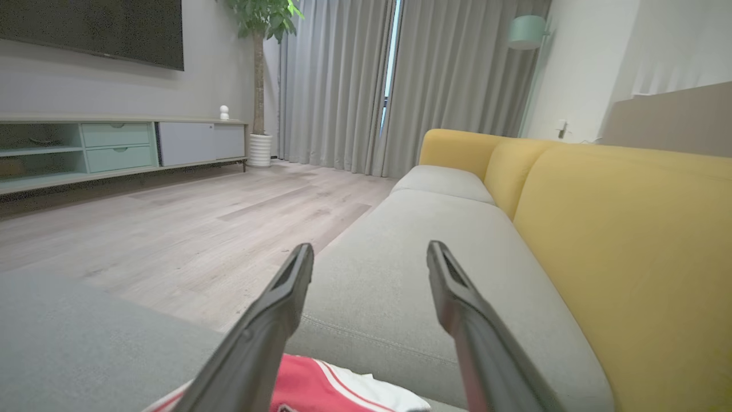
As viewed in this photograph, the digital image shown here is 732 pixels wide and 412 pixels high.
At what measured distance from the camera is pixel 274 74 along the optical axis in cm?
340.5

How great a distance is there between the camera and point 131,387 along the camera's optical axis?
27.0cm

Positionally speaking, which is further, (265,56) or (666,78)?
(265,56)

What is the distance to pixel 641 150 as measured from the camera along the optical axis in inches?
25.97

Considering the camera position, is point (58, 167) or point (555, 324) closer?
point (555, 324)

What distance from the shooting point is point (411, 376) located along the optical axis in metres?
0.420

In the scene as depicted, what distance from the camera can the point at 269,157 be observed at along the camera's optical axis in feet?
10.301

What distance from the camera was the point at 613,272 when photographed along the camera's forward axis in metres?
0.523

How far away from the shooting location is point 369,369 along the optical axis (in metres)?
0.433

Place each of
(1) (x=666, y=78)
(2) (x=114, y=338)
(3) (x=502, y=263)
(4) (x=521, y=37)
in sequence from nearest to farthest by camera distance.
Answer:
(2) (x=114, y=338) → (3) (x=502, y=263) → (1) (x=666, y=78) → (4) (x=521, y=37)

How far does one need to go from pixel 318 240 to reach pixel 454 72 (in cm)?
254.9

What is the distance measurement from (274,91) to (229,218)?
2.449m

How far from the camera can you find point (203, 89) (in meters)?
2.552

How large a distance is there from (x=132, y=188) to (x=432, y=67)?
2983mm

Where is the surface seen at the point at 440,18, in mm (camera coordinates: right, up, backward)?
(767, 2184, -2874)

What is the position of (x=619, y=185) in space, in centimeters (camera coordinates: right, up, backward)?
(54.3, 9.4, -59.1)

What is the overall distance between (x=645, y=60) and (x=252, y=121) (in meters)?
3.218

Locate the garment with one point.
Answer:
[321,389]
